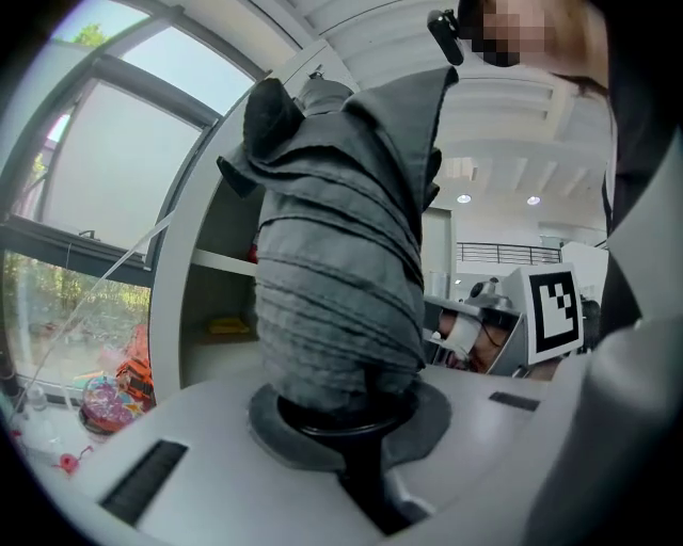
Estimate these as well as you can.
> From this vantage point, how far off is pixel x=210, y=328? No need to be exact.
15 in.
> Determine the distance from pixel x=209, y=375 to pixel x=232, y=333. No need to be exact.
10 in.
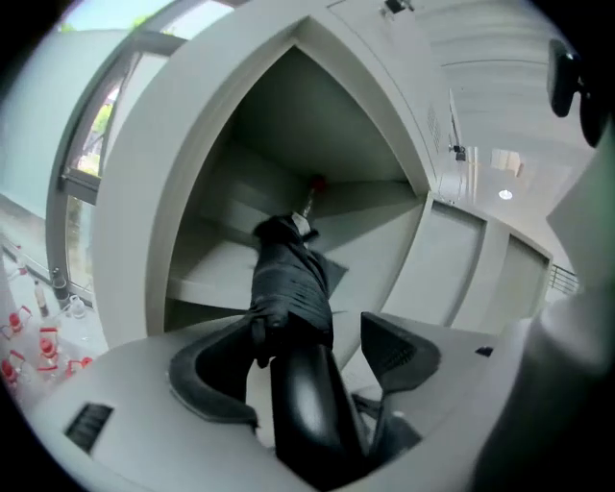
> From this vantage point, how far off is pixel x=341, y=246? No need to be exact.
12 in.
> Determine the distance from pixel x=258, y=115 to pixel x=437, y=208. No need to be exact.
14 in.
